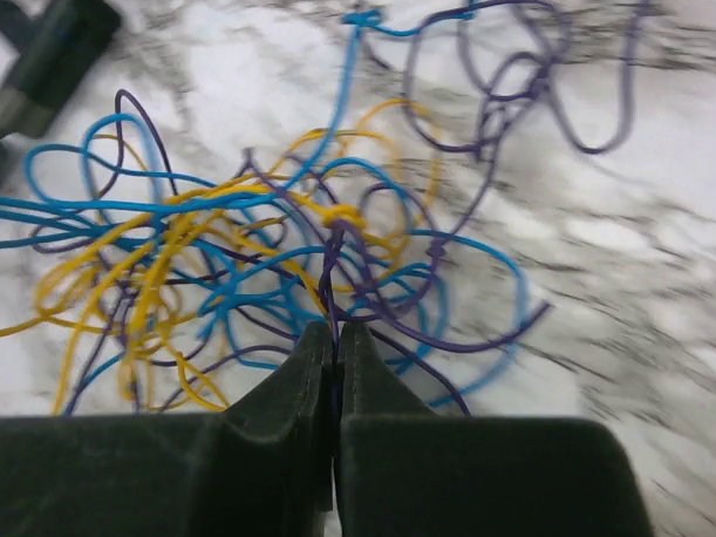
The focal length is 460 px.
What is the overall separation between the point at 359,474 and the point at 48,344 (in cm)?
22.9

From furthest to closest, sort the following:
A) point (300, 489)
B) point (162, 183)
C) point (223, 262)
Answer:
point (162, 183), point (223, 262), point (300, 489)

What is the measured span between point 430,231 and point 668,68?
0.290ft

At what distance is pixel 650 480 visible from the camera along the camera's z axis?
0.129 meters

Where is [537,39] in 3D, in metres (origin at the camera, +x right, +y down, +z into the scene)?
(0.061, -0.078, 0.156)

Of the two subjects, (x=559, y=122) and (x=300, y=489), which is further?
(x=559, y=122)

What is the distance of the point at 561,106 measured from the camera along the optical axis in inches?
5.91

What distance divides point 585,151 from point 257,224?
4.54 inches

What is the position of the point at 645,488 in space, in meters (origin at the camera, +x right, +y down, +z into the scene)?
(0.082, 0.063, 0.129)

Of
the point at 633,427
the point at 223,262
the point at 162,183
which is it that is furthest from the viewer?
the point at 162,183

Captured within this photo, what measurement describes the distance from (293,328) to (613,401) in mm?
107

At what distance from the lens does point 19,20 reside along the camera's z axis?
21.7cm

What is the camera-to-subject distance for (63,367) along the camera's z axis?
192mm

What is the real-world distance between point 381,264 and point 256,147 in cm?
7.3

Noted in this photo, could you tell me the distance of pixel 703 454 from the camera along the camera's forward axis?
0.126 m

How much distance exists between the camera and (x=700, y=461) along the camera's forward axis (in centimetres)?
12.6

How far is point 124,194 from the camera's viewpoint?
0.674 ft

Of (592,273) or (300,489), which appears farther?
(592,273)

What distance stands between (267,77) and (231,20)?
3.6 cm

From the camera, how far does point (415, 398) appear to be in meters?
0.087

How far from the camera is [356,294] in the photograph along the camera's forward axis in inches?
6.29

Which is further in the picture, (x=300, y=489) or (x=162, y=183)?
(x=162, y=183)

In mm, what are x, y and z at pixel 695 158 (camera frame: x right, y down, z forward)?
(101, -33, 136)
